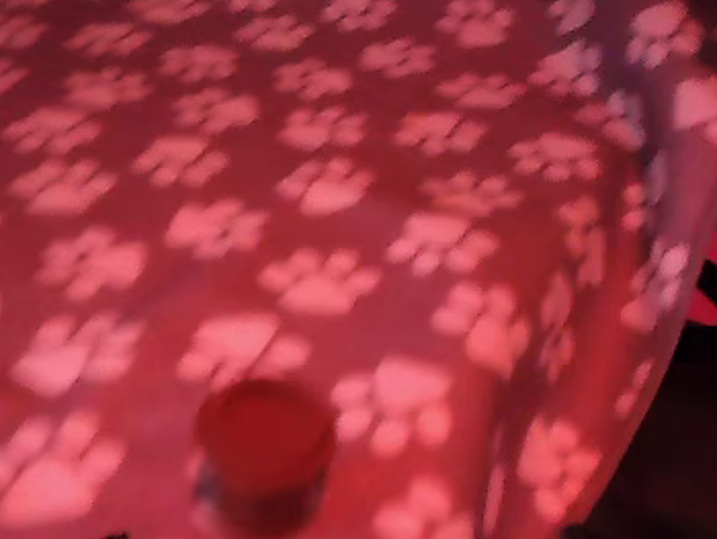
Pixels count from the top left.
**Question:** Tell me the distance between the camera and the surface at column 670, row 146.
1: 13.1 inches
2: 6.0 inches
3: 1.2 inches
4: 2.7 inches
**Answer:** 1: 13.1 inches

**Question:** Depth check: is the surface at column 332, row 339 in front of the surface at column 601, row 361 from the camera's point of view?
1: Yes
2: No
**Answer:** 1: Yes

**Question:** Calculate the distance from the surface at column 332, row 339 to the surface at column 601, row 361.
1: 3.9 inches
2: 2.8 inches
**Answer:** 1: 3.9 inches

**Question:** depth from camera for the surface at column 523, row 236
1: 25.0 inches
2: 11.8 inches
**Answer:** 2: 11.8 inches

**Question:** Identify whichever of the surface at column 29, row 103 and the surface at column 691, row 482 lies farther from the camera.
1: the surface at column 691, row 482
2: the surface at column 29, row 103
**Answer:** 1: the surface at column 691, row 482

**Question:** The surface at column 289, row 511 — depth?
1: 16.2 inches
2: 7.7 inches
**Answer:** 2: 7.7 inches

